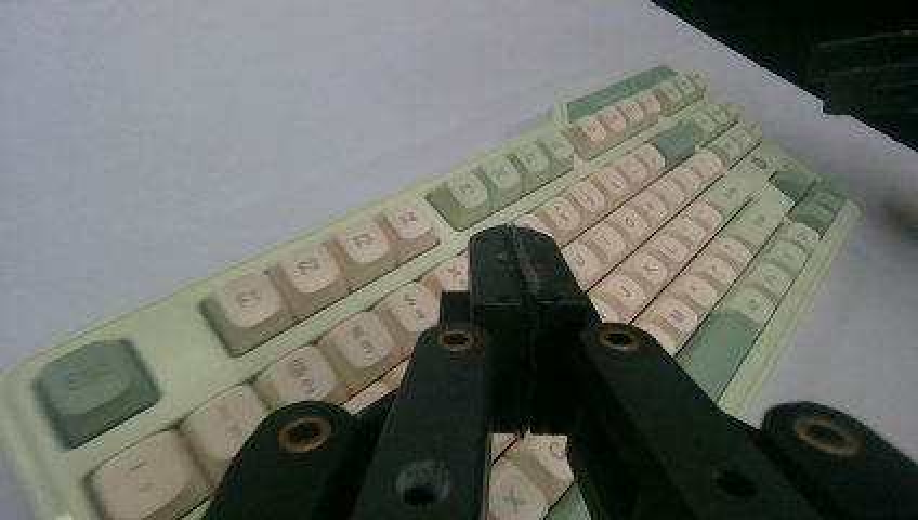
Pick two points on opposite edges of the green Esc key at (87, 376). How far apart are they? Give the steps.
True span: about 1.9 cm
Edges: (73, 351), (114, 423)
Span in the image = sqrt((114 - 73)^2 + (423 - 351)^2) = 83 px
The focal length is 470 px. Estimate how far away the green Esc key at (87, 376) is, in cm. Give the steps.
Distance from the camera = focal length * true span / span in the image = 470 * 1.9 / 83 = 10.8 cm
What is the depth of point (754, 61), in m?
0.444
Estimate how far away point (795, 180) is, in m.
0.261
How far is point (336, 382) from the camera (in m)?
0.122
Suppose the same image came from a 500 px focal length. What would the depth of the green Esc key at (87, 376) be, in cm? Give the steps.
Distance from the camera = focal length * true span / span in the image = 500 * 1.9 / 83 = 11.4 cm
